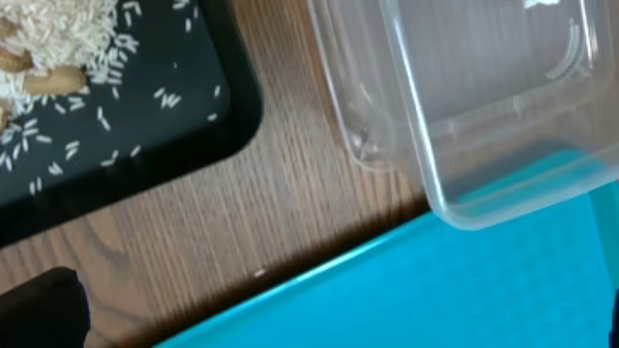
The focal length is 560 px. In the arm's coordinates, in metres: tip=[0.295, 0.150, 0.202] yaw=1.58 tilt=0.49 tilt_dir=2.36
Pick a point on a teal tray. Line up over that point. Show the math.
Teal tray: at (454, 318)
Going straight down, the gripper lands at: (209, 122)
Error right in the image ≈ 0.151 m
Error up in the image ≈ -0.133 m
Image right, in the arm's axes = (cos(yaw), sin(yaw)) = (cos(1.58), sin(1.58)) = (-0.009, 1.000)
Image up, in the arm's axes = (-sin(yaw), cos(yaw)) = (-1.000, -0.009)
Move = error right * image right + error up * image up = 0.151 * (-0.009, 1.000) + (-0.133) * (-1.000, -0.009) = (0.132, 0.152) m
Goal = tip + move = (0.295, 0.150) + (0.132, 0.152) = (0.427, 0.302) m
Length of the move = sqrt(0.132^2 + 0.152^2) = 0.201 m
Lined up already (within 0.02 m)? 0.201 >= 0.02, so no
